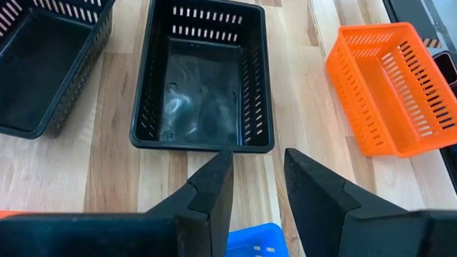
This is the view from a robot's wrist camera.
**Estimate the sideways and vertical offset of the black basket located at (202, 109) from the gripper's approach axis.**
The alignment correction needed for the black basket located at (202, 109) in the gripper's own frame is 4.9 cm to the left and 3.0 cm down.

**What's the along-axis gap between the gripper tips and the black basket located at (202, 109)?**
16.1 cm forward.

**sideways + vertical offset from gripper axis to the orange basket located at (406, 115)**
Move the gripper 20.7 cm to the right and 5.5 cm down.

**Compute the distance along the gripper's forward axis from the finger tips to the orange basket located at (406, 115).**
I'd say 21.6 cm.

